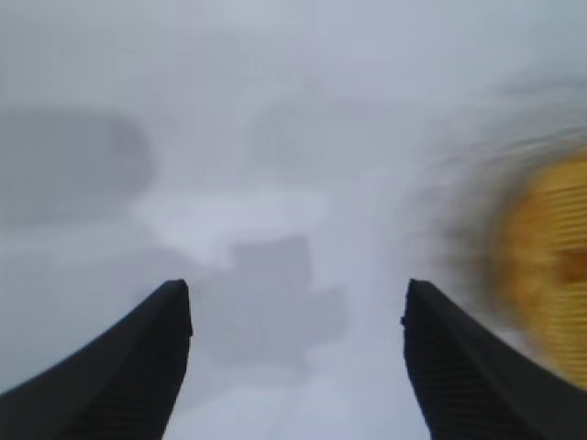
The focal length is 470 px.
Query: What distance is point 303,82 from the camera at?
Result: 0.192m
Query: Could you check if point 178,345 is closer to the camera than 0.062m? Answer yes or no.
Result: no
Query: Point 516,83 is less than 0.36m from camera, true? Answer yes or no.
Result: yes
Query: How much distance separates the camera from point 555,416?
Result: 0.066m
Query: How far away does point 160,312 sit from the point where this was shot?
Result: 0.100m
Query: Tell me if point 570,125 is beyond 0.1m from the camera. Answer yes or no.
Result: yes
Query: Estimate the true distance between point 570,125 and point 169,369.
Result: 0.219m
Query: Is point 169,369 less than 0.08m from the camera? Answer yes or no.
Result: no
